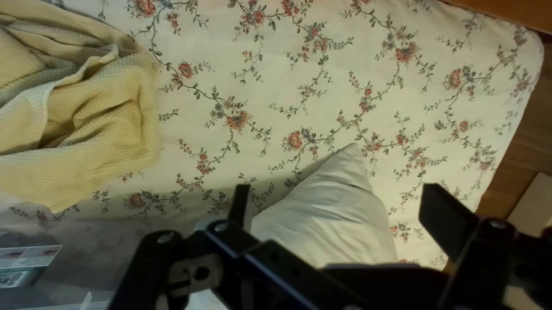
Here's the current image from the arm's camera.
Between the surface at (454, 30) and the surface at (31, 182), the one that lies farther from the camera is the surface at (454, 30).
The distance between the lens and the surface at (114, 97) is 17 in.
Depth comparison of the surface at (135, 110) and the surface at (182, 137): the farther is the surface at (182, 137).
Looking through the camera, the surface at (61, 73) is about 17 in away.
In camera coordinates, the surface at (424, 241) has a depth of 30 in.
